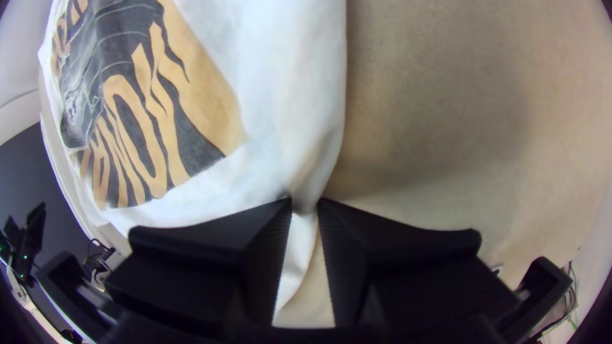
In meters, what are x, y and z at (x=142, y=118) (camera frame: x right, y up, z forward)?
(-0.121, 0.021, 0.127)

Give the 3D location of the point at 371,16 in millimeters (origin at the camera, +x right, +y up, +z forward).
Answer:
(27, 54, 77)

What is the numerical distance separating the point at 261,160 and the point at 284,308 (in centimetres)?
18.6

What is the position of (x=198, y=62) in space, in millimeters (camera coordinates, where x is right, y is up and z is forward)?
(-57, 45, 100)

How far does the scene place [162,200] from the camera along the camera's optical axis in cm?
15.1

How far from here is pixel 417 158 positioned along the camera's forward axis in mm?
95

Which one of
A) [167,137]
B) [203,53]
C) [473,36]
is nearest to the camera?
[473,36]

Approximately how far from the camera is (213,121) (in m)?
0.11

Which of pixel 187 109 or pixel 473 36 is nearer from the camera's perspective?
pixel 473 36

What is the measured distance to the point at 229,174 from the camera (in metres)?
0.12

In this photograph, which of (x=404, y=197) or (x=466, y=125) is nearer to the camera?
(x=466, y=125)

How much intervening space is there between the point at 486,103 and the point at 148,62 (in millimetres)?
196

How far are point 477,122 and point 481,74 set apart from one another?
2.3 cm

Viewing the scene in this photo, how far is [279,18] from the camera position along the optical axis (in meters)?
0.08

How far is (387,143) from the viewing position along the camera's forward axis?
0.317 ft

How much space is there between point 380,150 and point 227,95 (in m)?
0.08

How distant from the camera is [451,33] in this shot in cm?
7.0

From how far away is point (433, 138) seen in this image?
0.295 feet

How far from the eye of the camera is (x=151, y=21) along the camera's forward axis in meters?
0.10

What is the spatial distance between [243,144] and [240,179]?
0.072 ft

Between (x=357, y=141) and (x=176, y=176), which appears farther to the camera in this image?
(x=176, y=176)

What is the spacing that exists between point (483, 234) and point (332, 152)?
0.12m

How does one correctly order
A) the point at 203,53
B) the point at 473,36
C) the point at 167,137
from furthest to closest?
the point at 167,137, the point at 203,53, the point at 473,36
